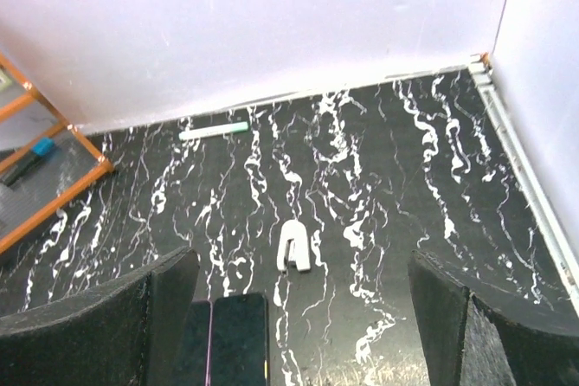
**tool tip to the dark phone at (240, 335), distance please
Measure in mm. Just the number.**
347

